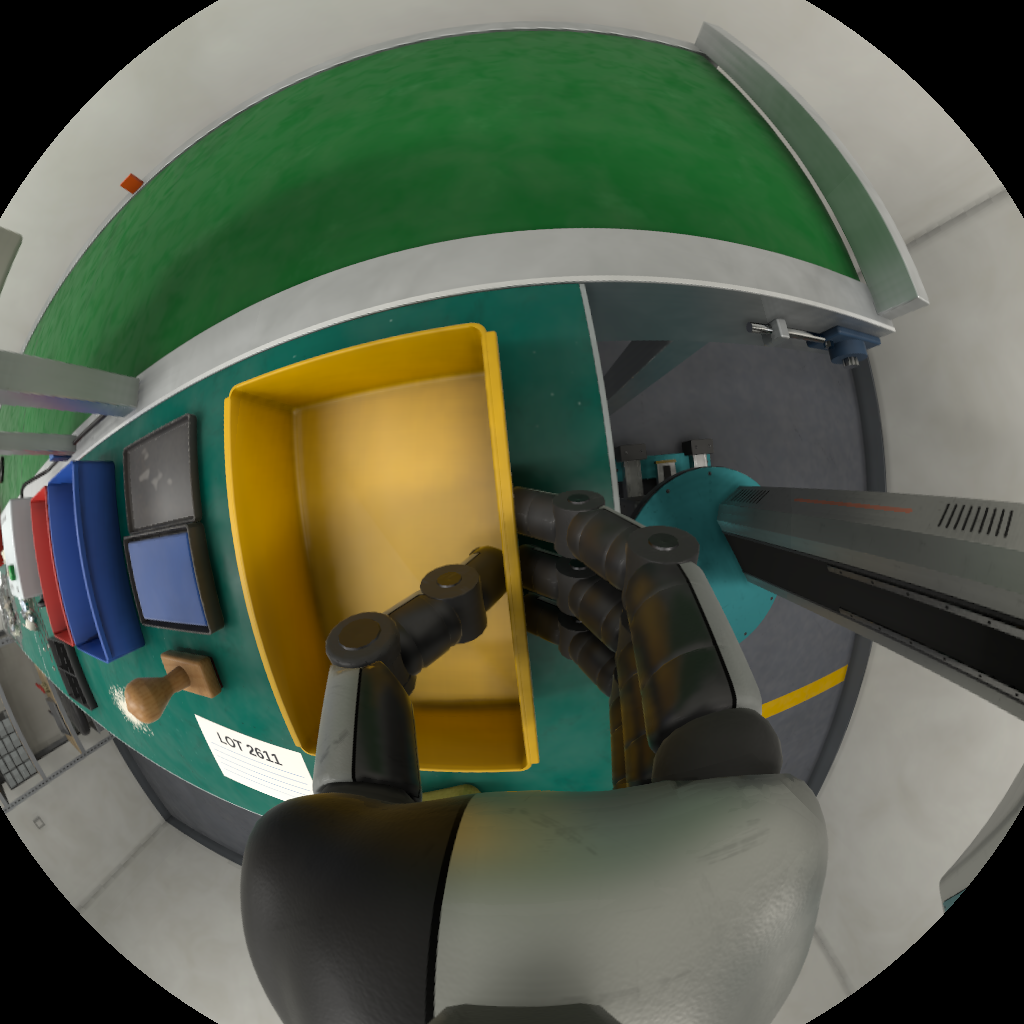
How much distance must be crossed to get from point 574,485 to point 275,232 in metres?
0.272

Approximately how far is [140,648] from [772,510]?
84.0cm

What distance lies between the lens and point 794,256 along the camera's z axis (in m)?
0.149

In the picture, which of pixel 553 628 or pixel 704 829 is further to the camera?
pixel 553 628

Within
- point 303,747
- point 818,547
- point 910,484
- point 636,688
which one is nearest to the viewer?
point 636,688

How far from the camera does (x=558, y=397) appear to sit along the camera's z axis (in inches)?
6.29

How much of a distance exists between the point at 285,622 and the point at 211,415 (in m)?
0.146

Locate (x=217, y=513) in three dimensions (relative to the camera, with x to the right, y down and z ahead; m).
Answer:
(-0.185, 0.001, 0.170)

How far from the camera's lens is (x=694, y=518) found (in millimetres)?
658

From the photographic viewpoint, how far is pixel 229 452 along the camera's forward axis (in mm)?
111

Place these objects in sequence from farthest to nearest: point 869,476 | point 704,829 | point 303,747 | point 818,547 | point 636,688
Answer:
point 869,476
point 818,547
point 303,747
point 636,688
point 704,829

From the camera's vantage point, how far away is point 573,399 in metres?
0.160

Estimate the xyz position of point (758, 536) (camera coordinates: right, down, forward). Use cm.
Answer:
(43.3, 4.3, 52.1)

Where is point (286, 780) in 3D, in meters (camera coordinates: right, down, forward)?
(-0.181, 0.216, 0.187)

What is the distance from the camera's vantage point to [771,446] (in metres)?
0.880

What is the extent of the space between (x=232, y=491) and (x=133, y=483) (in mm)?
200

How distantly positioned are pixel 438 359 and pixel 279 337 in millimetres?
118

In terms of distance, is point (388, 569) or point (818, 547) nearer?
point (388, 569)

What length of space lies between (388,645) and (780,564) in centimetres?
64.4

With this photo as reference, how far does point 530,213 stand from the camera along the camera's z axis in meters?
0.154

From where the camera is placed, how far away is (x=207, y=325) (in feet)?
0.537

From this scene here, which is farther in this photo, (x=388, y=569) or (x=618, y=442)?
(x=618, y=442)

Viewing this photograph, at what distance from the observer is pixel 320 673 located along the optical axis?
155 millimetres
